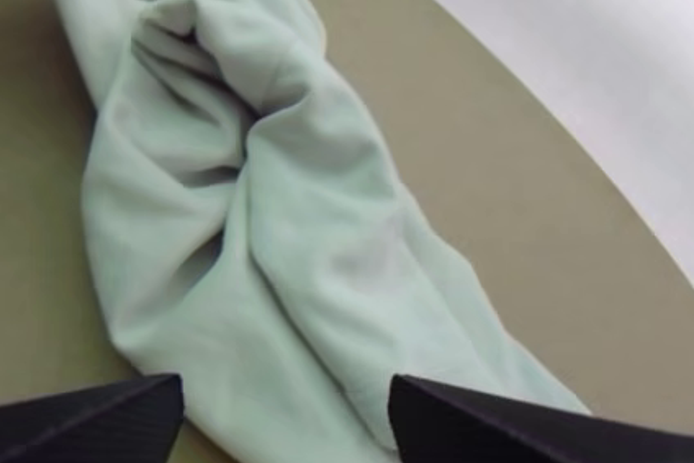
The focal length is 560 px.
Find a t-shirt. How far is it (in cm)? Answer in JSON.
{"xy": [290, 296], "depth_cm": 19.9}
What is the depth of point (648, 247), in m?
0.40
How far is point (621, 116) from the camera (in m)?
0.46
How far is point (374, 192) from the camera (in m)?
0.23
